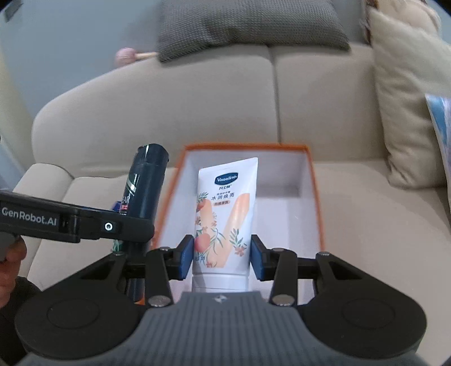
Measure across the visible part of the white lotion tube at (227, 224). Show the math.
True size ≈ 3.7 cm
Endpoints: (195, 222), (251, 226)
Apparent size = √((251 − 195)² + (226 − 222)²) = 56 px
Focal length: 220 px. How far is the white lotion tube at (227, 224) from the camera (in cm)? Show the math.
Depth = focal length × true size / apparent size = 220 × 3.7 / 56 = 14.5 cm
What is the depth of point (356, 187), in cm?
42.4
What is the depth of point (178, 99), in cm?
49.0
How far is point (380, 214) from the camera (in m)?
0.362
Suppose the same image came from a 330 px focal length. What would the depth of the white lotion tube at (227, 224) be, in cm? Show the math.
Depth = focal length × true size / apparent size = 330 × 3.7 / 56 = 21.8 cm
